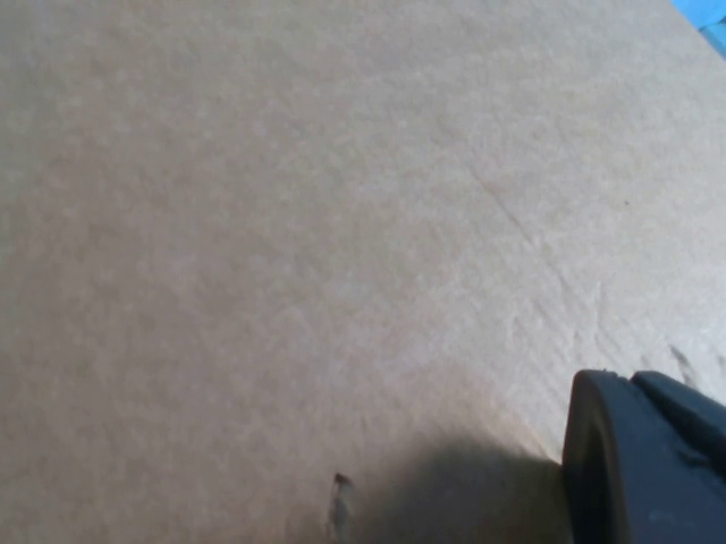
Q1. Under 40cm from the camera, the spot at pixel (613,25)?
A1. yes

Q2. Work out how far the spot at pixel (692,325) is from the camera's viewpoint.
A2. approximately 16.6cm

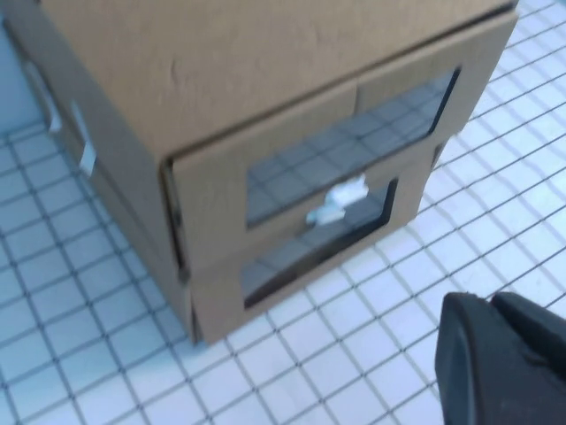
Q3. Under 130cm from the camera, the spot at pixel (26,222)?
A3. yes

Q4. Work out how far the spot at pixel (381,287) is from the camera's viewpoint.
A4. approximately 56.3cm

